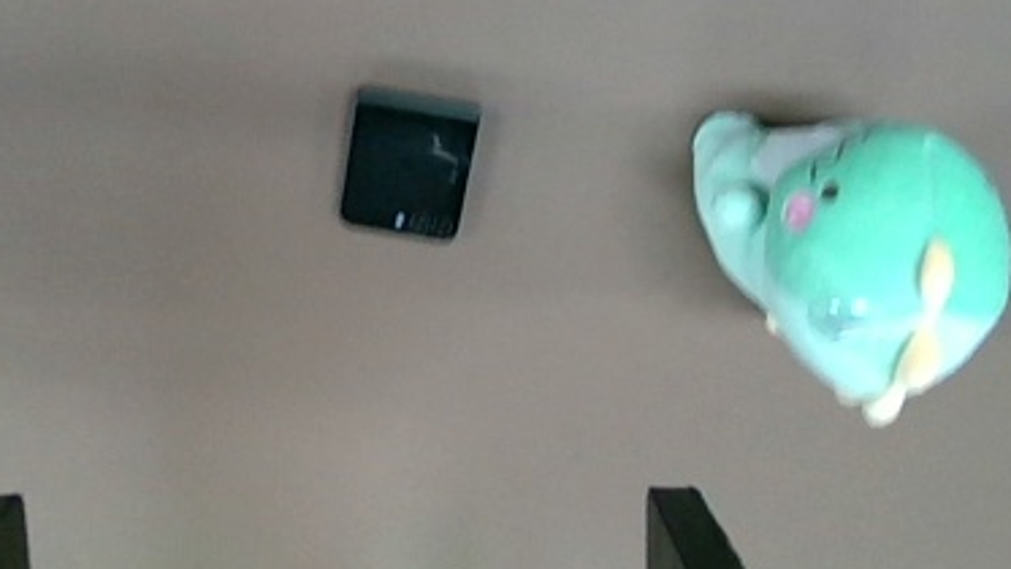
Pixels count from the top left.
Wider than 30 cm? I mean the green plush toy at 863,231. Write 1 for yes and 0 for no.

0

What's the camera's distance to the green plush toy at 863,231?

44.1 cm

